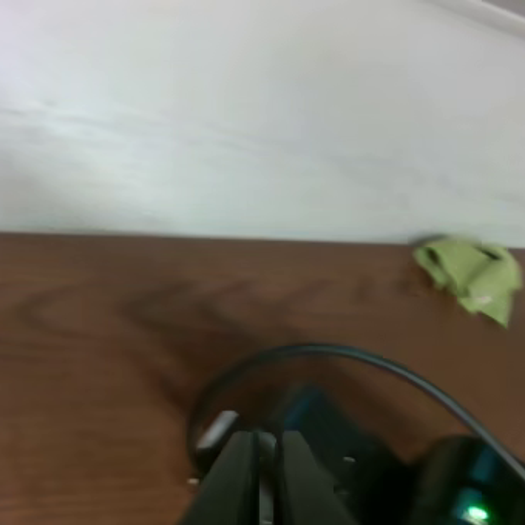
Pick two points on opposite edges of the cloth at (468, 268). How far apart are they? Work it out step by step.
True size ≈ 9.9 cm
Opposite edges: (457, 297), (479, 243)
Apparent size = √((479 - 457)² + (297 - 243)²) = 58 px
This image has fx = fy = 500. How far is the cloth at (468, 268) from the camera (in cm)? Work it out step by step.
Depth = focal length · true size / apparent size = 500 · 9.9 / 58 = 85.3 cm
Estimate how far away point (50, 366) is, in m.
0.50
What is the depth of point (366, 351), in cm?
68.1
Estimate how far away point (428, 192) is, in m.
0.75
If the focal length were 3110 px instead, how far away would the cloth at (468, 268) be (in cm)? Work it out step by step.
Depth = focal length · true size / apparent size = 3110 · 9.9 / 58 = 530.8 cm
